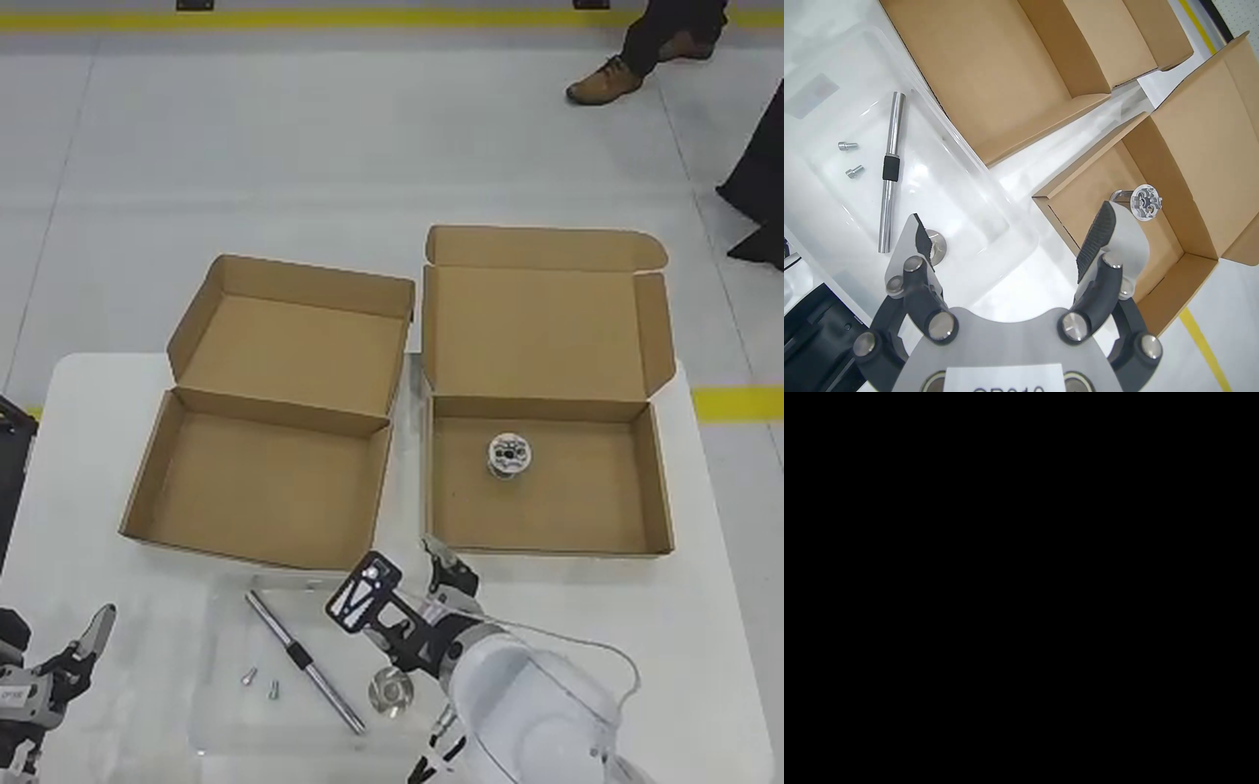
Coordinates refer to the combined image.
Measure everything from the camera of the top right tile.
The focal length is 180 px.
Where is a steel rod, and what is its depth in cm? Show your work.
Position in the image: (888, 175)
Opposite edges: (883, 253), (897, 92)
Apparent size = √((897 - 883)² + (253 - 92)²) = 162 px
Physical size ≈ 23.0 cm
Depth = focal length × physical size / apparent size = 180 × 23.0 / 162 = 25.6 cm
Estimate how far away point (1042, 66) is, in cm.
29.9
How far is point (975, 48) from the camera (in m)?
0.277
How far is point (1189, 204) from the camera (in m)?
0.293
